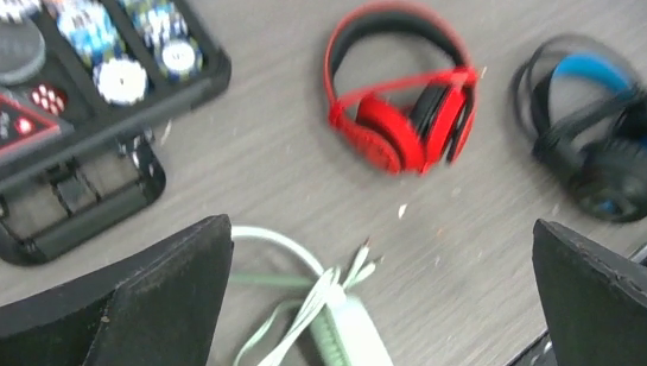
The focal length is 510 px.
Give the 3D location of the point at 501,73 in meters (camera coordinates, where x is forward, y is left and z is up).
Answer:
(0.586, -0.212, 0.131)

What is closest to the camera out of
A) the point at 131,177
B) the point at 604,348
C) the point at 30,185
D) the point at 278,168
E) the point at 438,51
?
the point at 604,348

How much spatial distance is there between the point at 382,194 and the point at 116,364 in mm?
449

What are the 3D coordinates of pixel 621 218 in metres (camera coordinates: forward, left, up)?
(0.518, -0.322, -0.038)

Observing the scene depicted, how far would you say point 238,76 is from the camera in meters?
0.528

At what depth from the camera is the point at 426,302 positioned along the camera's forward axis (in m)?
0.511

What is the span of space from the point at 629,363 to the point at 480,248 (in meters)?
0.468

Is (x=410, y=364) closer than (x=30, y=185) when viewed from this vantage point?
No

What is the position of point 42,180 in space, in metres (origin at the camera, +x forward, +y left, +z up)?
(0.438, 0.221, 0.003)

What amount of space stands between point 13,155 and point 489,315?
450 mm

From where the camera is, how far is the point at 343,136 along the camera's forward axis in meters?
0.534

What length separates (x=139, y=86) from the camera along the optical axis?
17.99 inches

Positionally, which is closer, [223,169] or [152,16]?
[152,16]

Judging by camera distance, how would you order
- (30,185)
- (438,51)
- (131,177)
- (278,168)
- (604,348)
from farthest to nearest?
(438,51)
(278,168)
(131,177)
(30,185)
(604,348)

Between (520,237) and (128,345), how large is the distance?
516mm

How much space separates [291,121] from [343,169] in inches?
2.81

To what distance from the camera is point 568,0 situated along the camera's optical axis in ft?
2.069

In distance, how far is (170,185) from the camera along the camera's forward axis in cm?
49.4

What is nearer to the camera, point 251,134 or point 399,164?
point 399,164

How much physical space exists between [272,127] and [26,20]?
0.219 metres

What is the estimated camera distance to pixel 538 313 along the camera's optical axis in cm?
52.8

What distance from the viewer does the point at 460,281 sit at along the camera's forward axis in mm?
522

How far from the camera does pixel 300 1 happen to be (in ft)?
1.834
